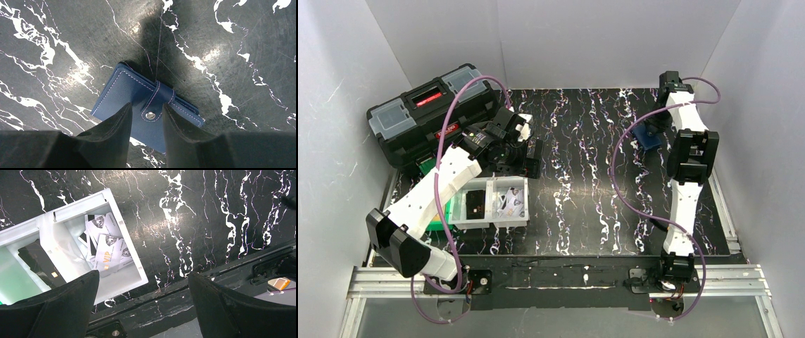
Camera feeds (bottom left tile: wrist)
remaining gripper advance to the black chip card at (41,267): 95 mm
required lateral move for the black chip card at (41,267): Left
